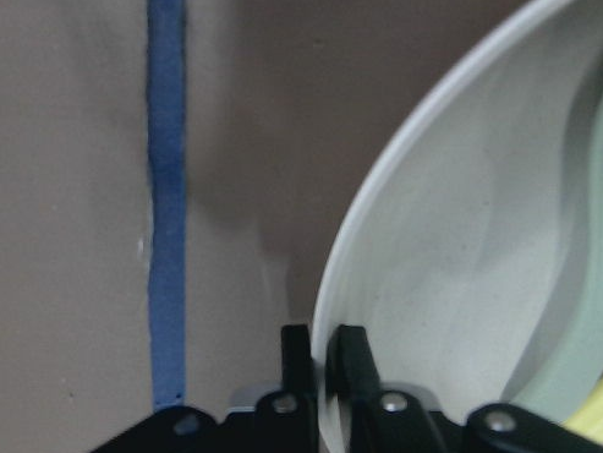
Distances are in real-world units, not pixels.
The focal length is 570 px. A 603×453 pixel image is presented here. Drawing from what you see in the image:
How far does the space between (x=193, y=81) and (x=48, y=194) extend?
0.149 feet

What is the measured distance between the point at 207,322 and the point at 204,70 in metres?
0.074

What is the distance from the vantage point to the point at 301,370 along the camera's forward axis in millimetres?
129

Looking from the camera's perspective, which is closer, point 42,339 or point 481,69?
point 481,69

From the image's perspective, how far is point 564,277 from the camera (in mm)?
158

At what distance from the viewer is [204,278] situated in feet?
0.509

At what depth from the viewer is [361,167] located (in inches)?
5.57

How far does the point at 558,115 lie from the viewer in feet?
0.437

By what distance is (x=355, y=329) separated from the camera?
14.9cm

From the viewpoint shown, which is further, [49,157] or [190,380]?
[190,380]

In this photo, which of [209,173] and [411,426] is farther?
[209,173]

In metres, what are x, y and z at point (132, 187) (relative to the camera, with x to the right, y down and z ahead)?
(-0.041, -0.009, 0.137)

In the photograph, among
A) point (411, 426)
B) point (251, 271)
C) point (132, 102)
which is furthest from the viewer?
point (251, 271)

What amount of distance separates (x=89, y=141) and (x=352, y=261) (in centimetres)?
6.9

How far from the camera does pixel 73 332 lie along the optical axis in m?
0.161

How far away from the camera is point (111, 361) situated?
0.169 metres

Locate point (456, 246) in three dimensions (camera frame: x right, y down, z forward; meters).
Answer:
(0.040, 0.005, 0.151)

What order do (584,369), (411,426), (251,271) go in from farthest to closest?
(584,369) → (251,271) → (411,426)

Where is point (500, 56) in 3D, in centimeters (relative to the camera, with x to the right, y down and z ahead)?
(4.3, -3.7, 12.5)

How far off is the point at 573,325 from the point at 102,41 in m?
0.146

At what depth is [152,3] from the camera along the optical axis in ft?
0.375

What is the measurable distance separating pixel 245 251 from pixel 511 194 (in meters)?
0.069
